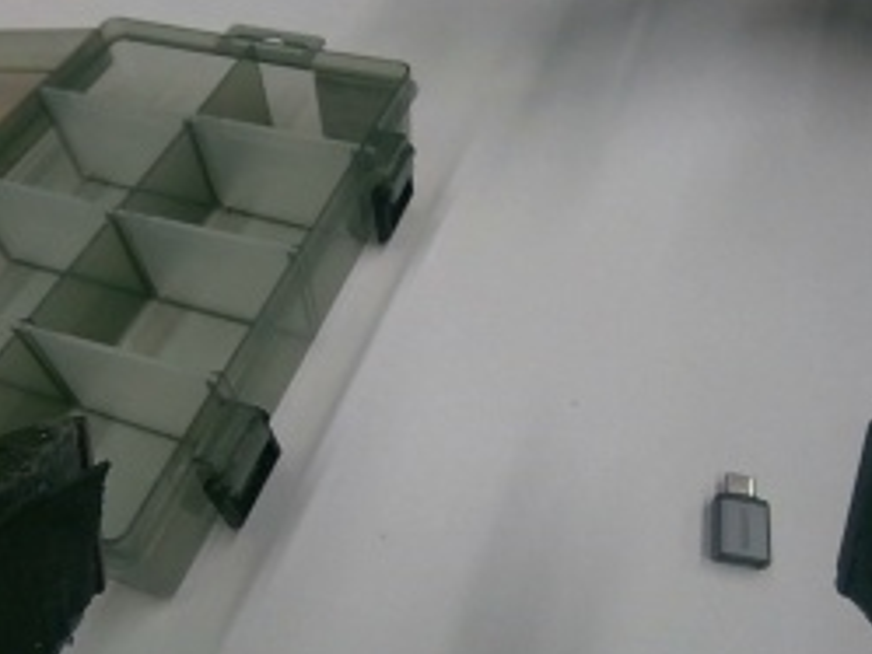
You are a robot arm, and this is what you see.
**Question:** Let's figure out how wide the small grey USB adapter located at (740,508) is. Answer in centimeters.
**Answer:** 1.5 cm wide.

